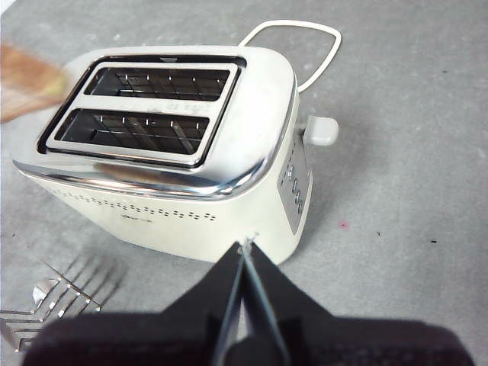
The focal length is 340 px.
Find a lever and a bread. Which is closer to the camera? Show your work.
Lever: at (320, 130), depth ≈ 30.7 cm
Bread: at (26, 87), depth ≈ 20.1 cm
Comparison: 20.1 < 30.7
Answer: bread
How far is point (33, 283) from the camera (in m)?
0.46
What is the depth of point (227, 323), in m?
0.09
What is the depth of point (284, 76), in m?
0.28
